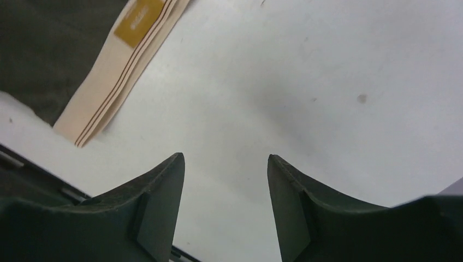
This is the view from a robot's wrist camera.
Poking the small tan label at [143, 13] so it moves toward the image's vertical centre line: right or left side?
left
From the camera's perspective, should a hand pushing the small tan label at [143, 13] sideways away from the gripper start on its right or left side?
right
